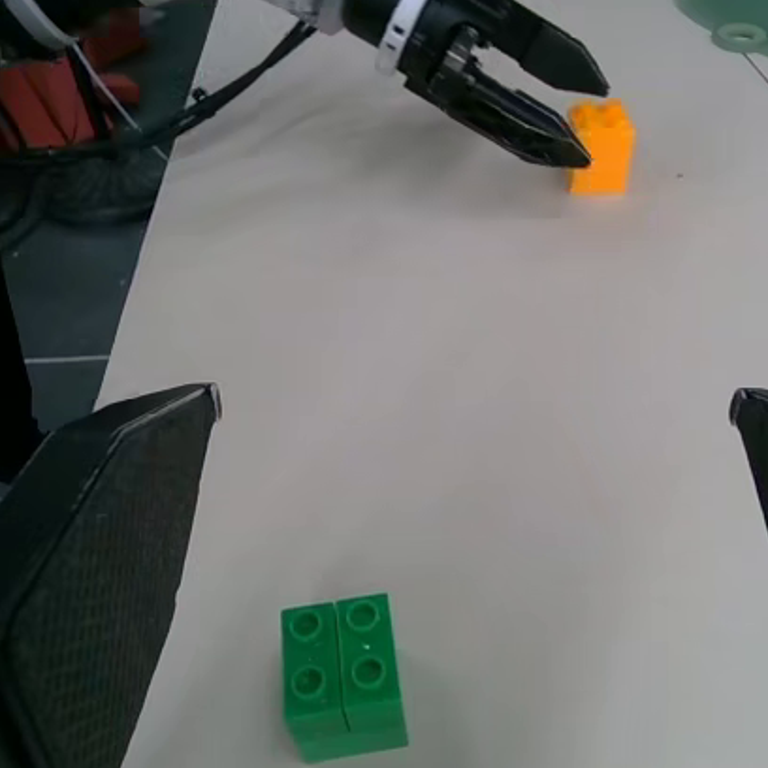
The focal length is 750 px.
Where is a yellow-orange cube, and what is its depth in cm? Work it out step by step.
Location: (601, 125)
Endpoints: (600, 102), (603, 192)
Size in the image = √((603 − 600)² + (192 − 102)²) = 90 px
Physical size ≈ 4.6 cm
Distance from the camera = focal length × physical size / size in the image = 750 × 4.6 / 90 = 38.3 cm
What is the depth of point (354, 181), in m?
0.417
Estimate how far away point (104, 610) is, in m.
0.068
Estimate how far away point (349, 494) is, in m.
0.275
